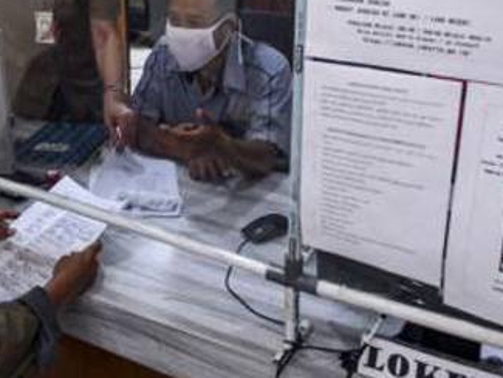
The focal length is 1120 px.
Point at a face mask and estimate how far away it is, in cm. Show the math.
Pixel: (194, 45)
Edges: (169, 50), (226, 39)
Size in pixels = sqrt((226 - 169)**2 + (50 - 39)**2) = 58 px
Actual size ~ 12.7 cm
Depth = focal length * actual size / size in pixels = 1120 * 12.7 / 58 = 245.2 cm
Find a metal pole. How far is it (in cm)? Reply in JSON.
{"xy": [299, 89], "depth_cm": 165.3}
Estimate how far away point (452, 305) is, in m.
1.628
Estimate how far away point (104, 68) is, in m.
2.789
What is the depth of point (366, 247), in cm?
166.6
